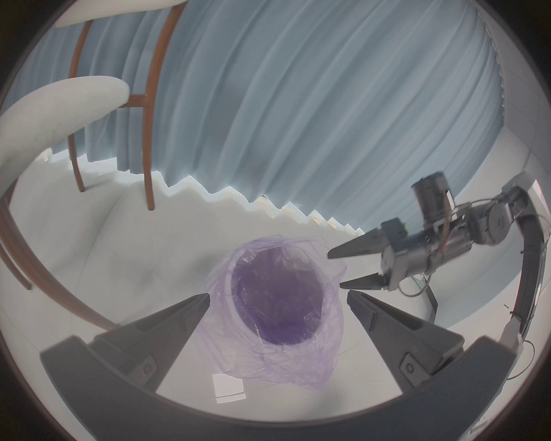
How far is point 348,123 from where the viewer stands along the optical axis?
615mm

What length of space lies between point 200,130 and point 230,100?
7.33 inches

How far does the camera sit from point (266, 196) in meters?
0.84

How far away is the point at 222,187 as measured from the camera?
69.9 centimetres

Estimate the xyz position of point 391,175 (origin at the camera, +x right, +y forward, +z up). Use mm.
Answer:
(789, 820, 301)

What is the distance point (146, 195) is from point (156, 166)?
207 mm

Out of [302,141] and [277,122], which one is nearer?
[277,122]

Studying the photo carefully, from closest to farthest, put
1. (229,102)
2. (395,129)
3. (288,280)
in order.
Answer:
(288,280) < (229,102) < (395,129)

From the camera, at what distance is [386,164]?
75.2 cm

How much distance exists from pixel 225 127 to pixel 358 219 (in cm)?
114.8

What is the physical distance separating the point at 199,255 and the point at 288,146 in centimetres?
58.6

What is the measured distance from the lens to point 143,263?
1.139 feet

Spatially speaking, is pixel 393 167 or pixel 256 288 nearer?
pixel 256 288

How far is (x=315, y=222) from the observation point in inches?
40.50

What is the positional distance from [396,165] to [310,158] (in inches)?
25.14

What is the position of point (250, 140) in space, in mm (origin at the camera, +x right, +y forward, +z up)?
(-108, 609, 352)

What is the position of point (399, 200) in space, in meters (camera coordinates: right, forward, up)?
(1.069, 1.035, 0.171)

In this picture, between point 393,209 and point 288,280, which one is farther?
point 393,209

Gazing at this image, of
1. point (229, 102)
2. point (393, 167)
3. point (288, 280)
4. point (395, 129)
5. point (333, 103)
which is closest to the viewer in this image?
point (288, 280)

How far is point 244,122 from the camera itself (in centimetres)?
49.1

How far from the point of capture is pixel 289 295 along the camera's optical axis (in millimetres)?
362

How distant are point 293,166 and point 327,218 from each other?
51.1cm

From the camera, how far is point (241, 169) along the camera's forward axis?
0.69 m
